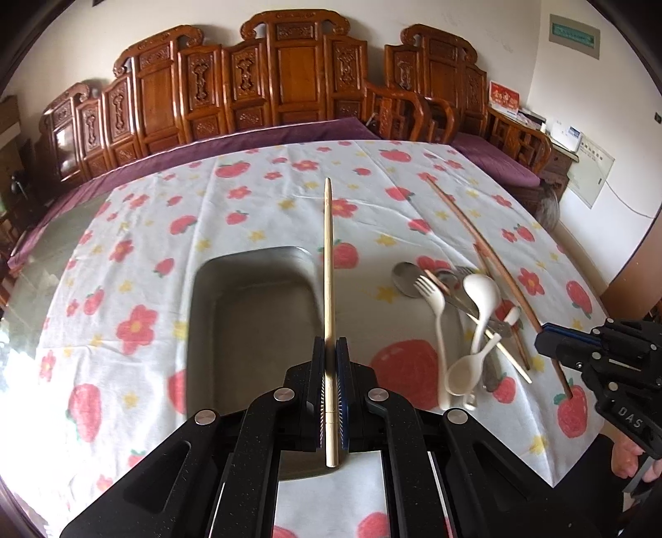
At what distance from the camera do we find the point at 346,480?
163mm

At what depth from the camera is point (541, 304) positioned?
11.00 inches

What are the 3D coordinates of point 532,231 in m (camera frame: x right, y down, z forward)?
(0.415, -0.103, 0.394)

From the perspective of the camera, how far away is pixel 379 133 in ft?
3.114

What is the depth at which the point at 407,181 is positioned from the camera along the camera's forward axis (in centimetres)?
46.1

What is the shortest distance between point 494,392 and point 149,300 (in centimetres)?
41.9

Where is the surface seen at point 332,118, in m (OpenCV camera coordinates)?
(0.007, -0.797, 1.066)

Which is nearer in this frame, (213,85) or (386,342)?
(386,342)

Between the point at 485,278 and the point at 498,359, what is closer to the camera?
the point at 498,359

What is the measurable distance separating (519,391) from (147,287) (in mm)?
477

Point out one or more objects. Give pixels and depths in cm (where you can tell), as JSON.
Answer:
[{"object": "counter", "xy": [123, 257], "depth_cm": 31.5}, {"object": "white fork", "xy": [437, 318], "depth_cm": 25.8}, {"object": "metal tray", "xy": [198, 331], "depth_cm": 20.9}, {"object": "metal spoon", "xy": [408, 278], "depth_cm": 29.5}, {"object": "dark chopstick", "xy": [488, 252], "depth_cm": 33.9}, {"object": "pale chopstick", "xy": [328, 265]}]

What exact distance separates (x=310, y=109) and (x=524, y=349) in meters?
1.240

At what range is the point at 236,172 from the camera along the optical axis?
1.553 ft

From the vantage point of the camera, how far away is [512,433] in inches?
6.93

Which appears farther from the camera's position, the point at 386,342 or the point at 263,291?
the point at 263,291

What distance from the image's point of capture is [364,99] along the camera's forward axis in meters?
1.006

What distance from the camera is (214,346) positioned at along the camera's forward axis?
23.5cm

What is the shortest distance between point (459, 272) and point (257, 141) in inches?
35.60
